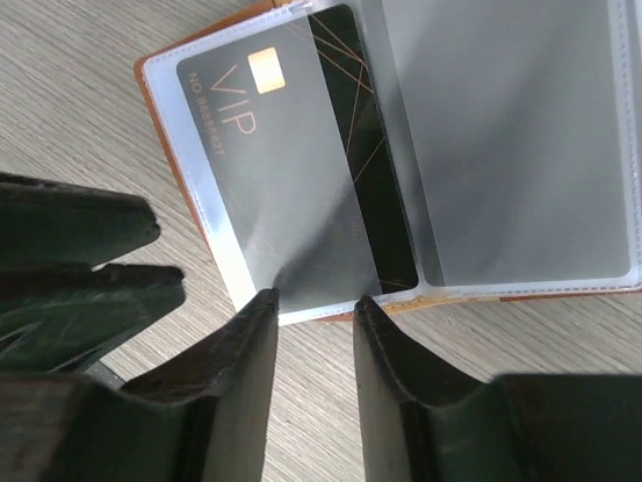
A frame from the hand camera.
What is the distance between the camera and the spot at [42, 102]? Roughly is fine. 204 mm or so.
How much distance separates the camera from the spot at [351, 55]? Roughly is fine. Estimated at 123 mm.
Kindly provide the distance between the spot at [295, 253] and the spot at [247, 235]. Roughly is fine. Just about 17 mm.
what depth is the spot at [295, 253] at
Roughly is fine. About 147 mm from the camera.
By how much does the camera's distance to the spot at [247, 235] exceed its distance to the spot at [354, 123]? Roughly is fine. 22 mm behind.
